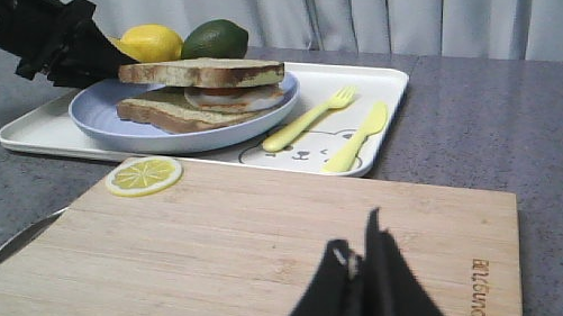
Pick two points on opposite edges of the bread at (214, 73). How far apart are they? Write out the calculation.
Real size ≈ 17.2 cm
Edges: (119, 73), (283, 73)
Apparent size = 283 - 119 = 164 px
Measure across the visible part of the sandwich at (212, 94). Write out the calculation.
Real size ≈ 16.2 cm
Edges: (125, 98), (284, 92)
Apparent size = sqrt((284 - 125)^2 + (98 - 92)^2) = 159 px
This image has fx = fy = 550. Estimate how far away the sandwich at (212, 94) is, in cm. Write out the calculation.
Depth = focal length * real size / apparent size = 550 * 16.2 / 159 = 56.0 cm
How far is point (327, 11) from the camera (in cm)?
77.4
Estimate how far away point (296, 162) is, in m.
0.496
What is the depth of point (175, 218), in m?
0.399
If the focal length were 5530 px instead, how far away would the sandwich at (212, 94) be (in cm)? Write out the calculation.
Depth = focal length * real size / apparent size = 5530 * 16.2 / 159 = 563.4 cm
